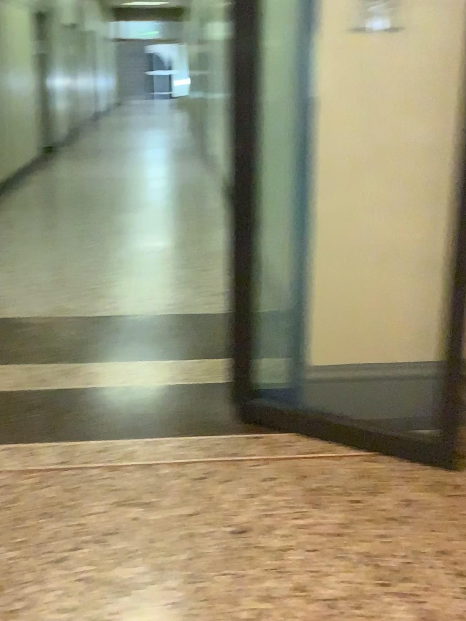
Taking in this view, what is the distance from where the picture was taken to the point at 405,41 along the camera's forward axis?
277cm

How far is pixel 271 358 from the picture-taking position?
3.14 meters

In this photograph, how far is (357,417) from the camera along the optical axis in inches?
126

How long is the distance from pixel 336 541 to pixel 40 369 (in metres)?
1.84

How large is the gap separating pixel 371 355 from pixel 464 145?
38.1 inches

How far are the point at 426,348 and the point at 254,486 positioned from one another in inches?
39.7

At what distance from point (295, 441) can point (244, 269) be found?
0.72m

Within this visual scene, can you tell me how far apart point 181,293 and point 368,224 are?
76.7 inches

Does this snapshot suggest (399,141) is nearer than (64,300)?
Yes

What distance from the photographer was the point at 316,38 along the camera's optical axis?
8.97 ft

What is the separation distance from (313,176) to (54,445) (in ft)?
4.86

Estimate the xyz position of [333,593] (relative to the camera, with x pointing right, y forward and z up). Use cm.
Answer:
(29, 215, -80)

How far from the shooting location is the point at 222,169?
2.88m

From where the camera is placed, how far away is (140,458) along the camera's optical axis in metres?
2.85

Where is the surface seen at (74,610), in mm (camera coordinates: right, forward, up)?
(-436, 2083, -825)

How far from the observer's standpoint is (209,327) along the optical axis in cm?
417

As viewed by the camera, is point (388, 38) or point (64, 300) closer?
point (388, 38)

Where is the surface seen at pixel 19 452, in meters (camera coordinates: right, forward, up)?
(-0.83, 2.88, -0.55)

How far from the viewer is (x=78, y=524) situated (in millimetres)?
2448

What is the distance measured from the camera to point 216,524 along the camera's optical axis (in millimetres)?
2454
